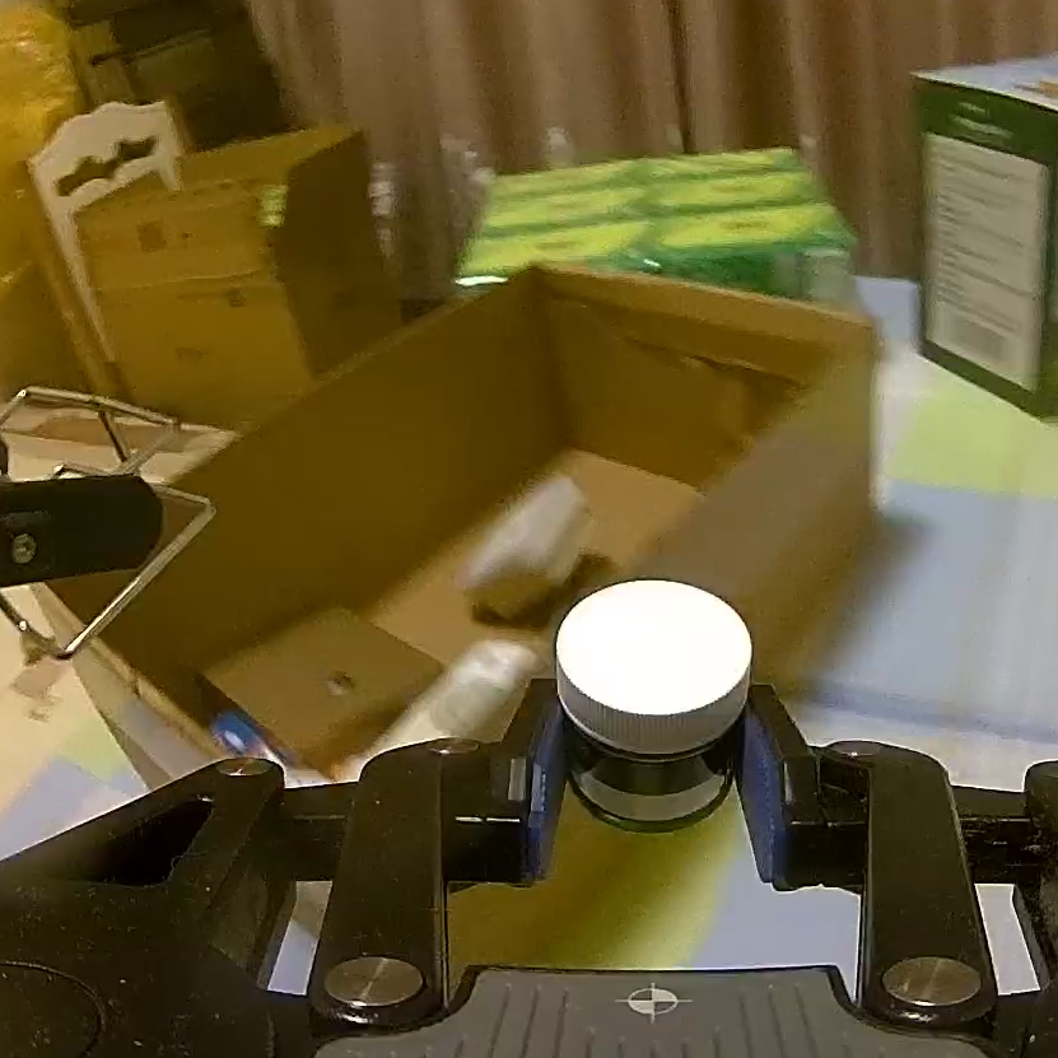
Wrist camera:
Operator: Would you mind estimating how wide the white ribbed screw cap located at (649, 657) is?
A) 0.071 metres B) 0.016 metres C) 0.026 metres D) 0.043 metres
Robot: C
Operator: The cardboard box located at (246, 278) and the white ribbed screw cap located at (649, 657): which one is nearer to the camera?
A) the white ribbed screw cap B) the cardboard box
Robot: A
